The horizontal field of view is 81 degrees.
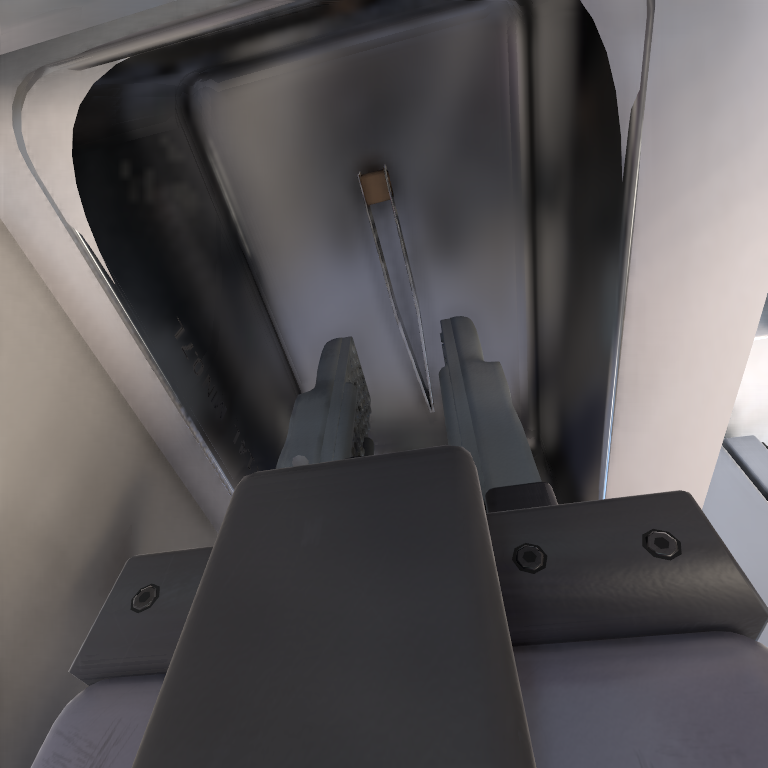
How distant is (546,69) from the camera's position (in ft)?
0.442

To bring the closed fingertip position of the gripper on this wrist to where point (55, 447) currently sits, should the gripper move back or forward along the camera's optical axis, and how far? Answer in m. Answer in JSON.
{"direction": "back", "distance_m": 0.052}

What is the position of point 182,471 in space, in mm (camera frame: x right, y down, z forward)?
(-67, 29, 150)

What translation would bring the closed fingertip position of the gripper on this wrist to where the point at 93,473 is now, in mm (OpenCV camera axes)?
(-81, 31, -42)

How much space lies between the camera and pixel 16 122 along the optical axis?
3.57 inches

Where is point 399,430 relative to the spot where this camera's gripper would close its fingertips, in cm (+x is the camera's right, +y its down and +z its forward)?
(0.2, 3.4, 9.1)

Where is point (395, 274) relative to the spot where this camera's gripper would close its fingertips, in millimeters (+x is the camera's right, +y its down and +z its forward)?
(-2, -40, 38)

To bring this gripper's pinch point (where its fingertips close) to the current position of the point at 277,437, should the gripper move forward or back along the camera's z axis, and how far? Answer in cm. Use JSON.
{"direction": "forward", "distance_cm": 3.9}

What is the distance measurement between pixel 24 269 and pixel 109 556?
0.241 feet

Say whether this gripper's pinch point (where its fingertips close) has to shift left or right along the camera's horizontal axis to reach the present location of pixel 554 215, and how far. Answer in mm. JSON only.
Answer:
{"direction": "right", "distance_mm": 50}

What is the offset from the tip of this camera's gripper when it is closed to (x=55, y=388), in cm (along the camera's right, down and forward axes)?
(-8.6, 0.9, -4.9)

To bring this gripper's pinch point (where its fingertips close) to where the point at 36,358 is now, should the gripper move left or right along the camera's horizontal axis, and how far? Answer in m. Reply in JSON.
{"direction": "left", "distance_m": 0.088}

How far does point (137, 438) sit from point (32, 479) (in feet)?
0.118

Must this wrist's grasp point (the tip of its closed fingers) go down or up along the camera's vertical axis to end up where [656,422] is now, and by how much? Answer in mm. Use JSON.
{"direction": "down", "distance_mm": 19}

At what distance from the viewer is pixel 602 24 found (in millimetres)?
79

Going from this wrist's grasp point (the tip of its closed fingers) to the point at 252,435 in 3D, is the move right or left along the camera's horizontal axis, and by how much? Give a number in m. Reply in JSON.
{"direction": "left", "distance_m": 0.058}

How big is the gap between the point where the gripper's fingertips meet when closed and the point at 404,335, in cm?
4.7

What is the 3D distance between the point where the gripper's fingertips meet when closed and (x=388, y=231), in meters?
0.061

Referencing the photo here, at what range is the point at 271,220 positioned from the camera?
0.184 m

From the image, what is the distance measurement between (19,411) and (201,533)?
3.04 inches
